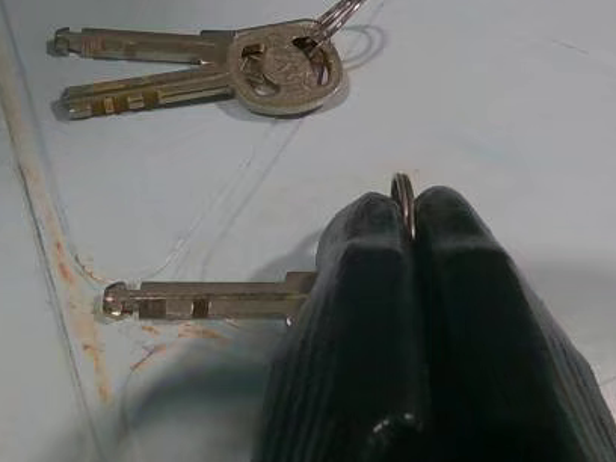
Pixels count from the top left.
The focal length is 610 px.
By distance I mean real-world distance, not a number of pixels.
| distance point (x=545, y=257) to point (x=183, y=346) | 6.8 cm |
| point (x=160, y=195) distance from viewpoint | 11.7 cm |
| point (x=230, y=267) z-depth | 11.0 cm |
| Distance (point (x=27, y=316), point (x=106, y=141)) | 3.6 cm |
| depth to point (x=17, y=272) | 10.6 cm |
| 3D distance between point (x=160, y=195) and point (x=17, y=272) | 2.7 cm |
